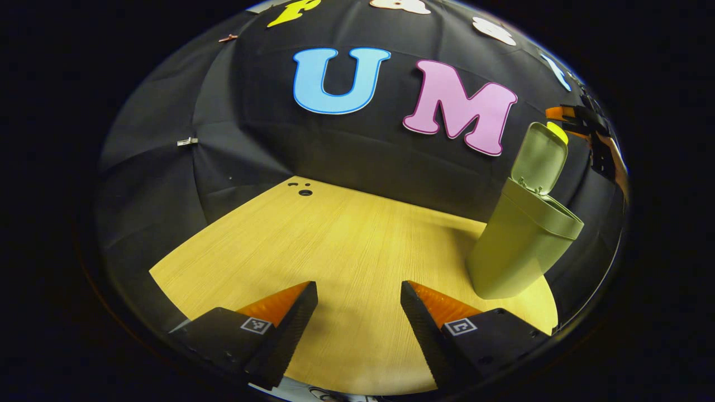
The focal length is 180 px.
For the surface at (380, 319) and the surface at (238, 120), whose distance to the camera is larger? surface at (238, 120)
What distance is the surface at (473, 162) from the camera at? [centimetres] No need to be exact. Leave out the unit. 52
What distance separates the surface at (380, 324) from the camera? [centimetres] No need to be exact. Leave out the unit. 27
